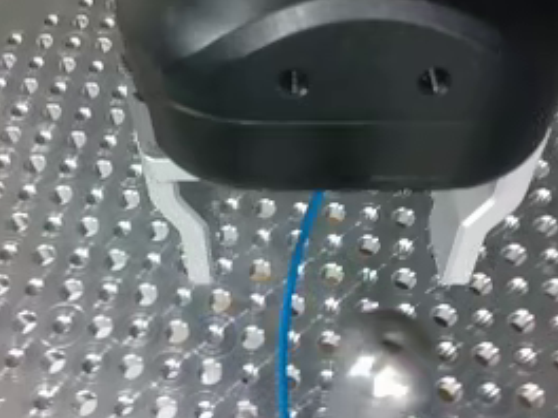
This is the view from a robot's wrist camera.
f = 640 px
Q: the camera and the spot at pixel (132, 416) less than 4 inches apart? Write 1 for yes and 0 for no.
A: 0
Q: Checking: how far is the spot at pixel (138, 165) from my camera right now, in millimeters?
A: 275 millimeters
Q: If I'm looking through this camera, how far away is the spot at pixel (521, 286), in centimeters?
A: 24 centimeters
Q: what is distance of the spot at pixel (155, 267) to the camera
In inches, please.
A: 10 inches
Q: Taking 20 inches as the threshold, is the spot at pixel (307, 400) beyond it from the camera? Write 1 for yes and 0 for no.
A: 0
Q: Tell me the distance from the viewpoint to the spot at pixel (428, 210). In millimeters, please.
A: 263 millimeters
